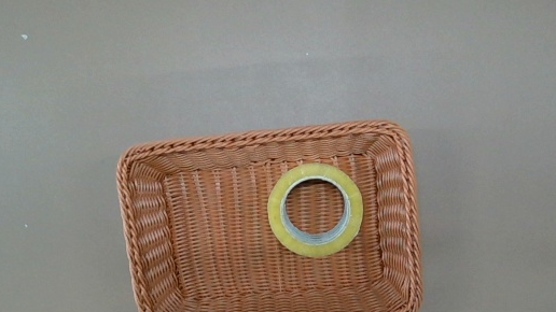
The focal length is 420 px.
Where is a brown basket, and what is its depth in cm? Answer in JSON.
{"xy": [216, 277], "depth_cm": 55.8}
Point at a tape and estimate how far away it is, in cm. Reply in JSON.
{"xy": [308, 244], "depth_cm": 49.3}
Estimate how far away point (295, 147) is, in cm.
50.2
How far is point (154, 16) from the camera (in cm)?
52.2
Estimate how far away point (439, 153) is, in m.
0.538
